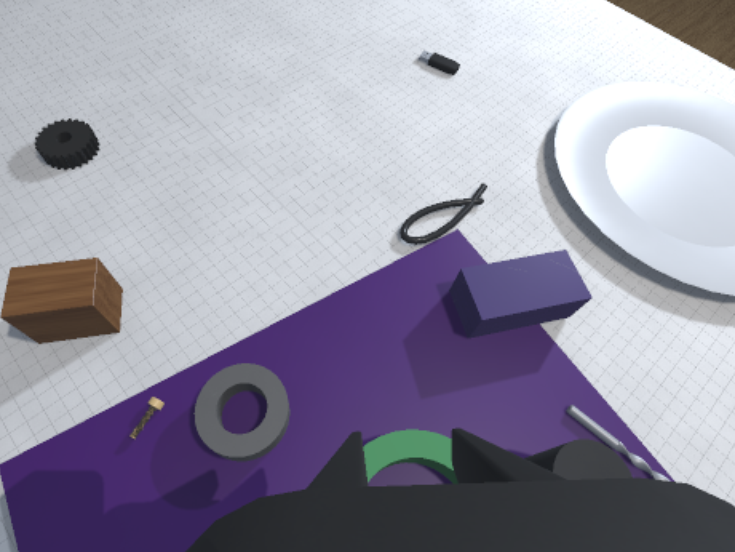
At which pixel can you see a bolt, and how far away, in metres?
(150, 410), 0.288 metres

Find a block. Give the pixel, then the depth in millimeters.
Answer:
(518, 293), 327 millimeters

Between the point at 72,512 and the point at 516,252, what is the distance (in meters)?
0.366

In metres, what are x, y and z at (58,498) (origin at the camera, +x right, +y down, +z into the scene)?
(-0.187, 0.134, 0.265)

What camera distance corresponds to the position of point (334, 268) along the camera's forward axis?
0.365 m

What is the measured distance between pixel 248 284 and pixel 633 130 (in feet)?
1.368

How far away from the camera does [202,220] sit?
0.375 metres

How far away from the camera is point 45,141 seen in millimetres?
381

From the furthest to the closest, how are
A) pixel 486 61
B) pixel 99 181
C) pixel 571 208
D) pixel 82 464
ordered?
1. pixel 486 61
2. pixel 571 208
3. pixel 99 181
4. pixel 82 464

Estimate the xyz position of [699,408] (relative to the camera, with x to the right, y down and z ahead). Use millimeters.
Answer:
(239, 96, 338)

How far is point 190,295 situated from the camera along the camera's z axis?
0.341 meters

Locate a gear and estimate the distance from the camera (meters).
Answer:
[67,144], 0.381 meters

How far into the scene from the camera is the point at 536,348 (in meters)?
0.346

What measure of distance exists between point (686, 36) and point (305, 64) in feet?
7.706

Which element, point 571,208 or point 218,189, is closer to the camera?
point 218,189

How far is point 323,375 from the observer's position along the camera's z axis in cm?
31.9

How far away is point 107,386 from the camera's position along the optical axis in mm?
302

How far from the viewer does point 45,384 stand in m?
0.298

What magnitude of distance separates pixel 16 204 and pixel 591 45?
0.629m

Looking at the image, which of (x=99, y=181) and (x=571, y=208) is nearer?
(x=99, y=181)
